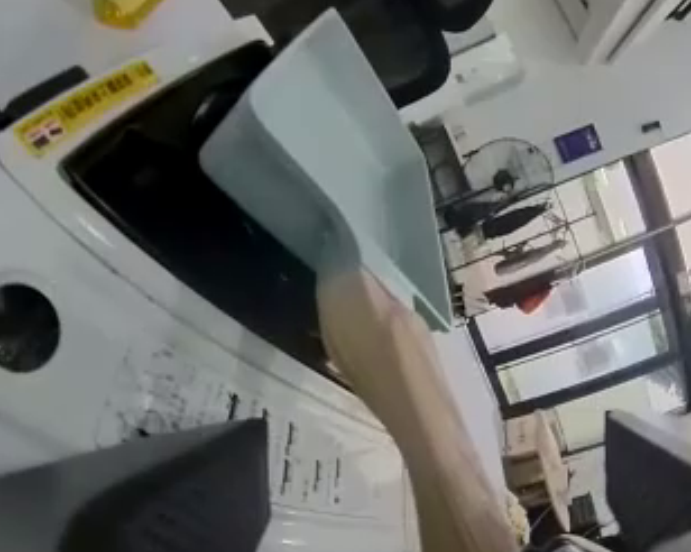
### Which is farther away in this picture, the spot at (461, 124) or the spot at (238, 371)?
the spot at (461, 124)

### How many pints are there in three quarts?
Six pints

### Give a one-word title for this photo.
Laundry

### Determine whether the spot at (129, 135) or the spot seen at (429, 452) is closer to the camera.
the spot seen at (429, 452)

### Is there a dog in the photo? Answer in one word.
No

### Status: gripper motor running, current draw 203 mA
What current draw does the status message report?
203 mA

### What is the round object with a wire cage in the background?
An electric fan

